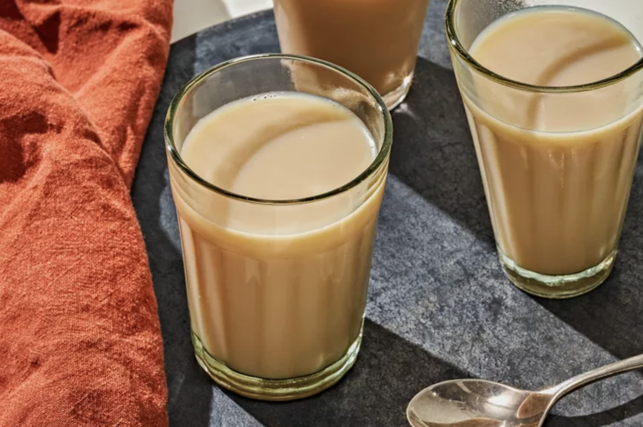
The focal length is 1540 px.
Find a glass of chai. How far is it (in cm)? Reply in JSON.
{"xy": [278, 219], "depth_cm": 44.5}
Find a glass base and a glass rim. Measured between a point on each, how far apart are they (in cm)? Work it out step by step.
Glass base: at (276, 385), depth ≈ 49.9 cm
Glass rim: at (258, 200), depth ≈ 43.8 cm
Gap across the image ≈ 5.9 cm
Depth gap = 49.9 - 43.8 = 6.1 cm
Straight-line distance = √(gap across the image² + depth gap²) = √(5.9² + 6.1²) = 8.5 cm
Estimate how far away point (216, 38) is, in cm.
62.9
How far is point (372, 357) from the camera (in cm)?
51.4
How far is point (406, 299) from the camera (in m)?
0.530
